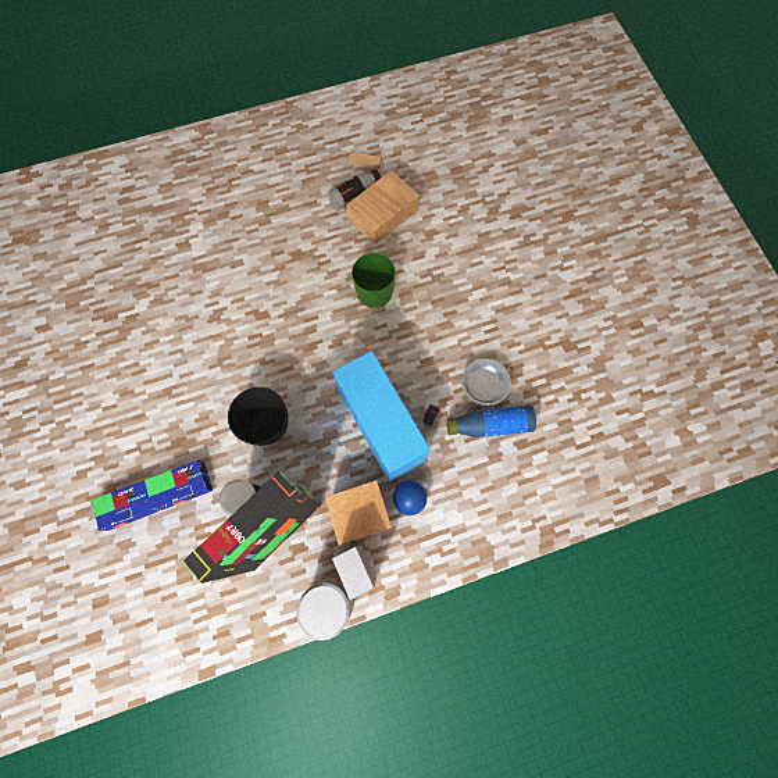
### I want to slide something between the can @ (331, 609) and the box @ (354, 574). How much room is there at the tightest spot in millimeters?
~8 mm

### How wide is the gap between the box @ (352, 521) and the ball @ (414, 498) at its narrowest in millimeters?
~15 mm

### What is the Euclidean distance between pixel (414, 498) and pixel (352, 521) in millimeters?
~107 mm

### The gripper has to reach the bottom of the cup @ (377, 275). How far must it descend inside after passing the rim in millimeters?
~70 mm

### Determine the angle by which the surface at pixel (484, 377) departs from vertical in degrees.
~89°

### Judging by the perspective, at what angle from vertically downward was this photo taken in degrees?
~17°

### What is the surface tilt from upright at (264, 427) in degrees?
~90°

